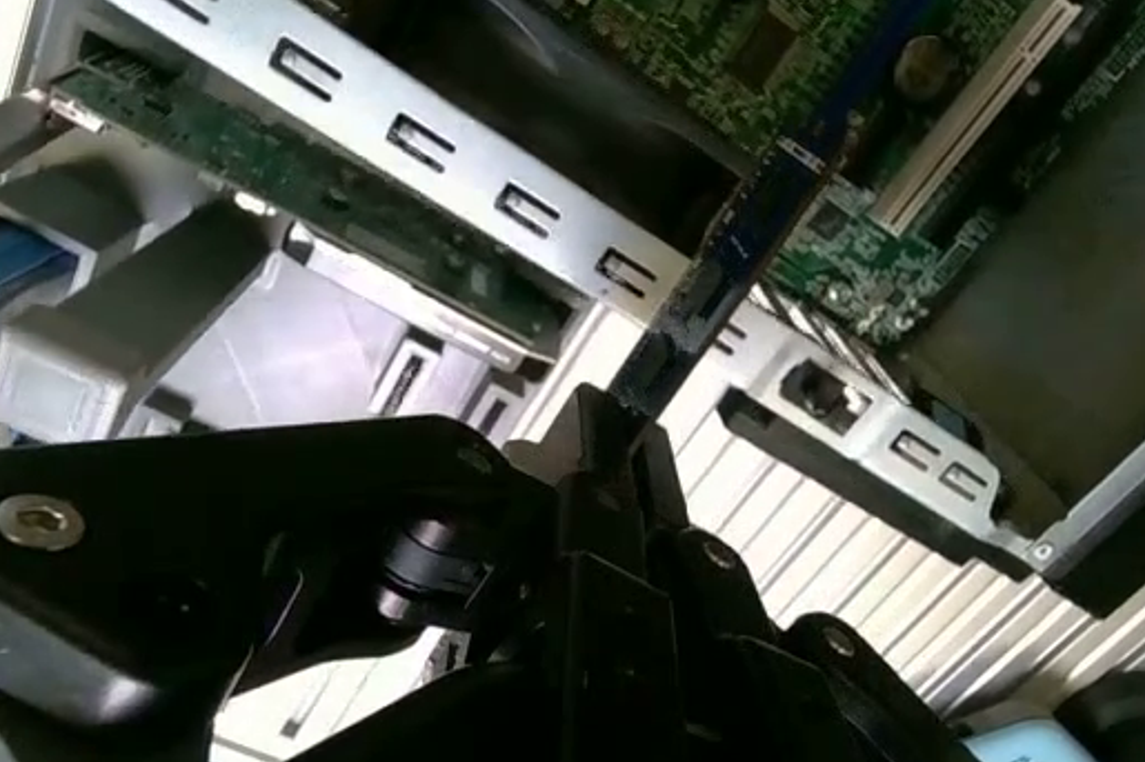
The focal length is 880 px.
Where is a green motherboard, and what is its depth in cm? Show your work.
Location: (261, 158)
Edge pixels: (82, 63), (562, 320)
Apparent size = sqrt((562 - 82)**2 + (320 - 63)**2) = 544 px
Actual size ~ 15.8 cm
Depth = focal length * actual size / apparent size = 880 * 15.8 / 544 = 25.6 cm
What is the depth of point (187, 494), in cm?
8.3
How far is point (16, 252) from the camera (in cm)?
27.7
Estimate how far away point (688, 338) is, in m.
0.142
